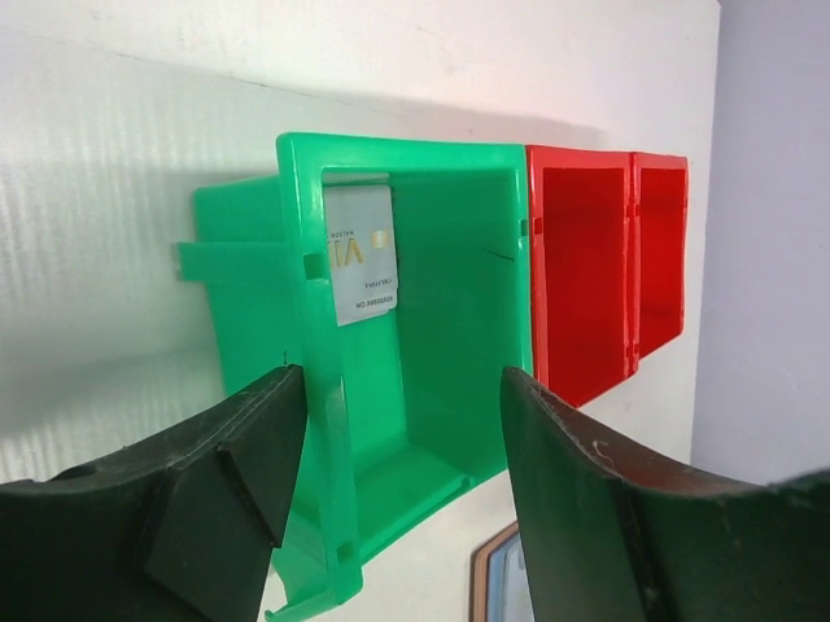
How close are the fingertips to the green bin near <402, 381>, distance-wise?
Around 12.7 cm, I'd say.
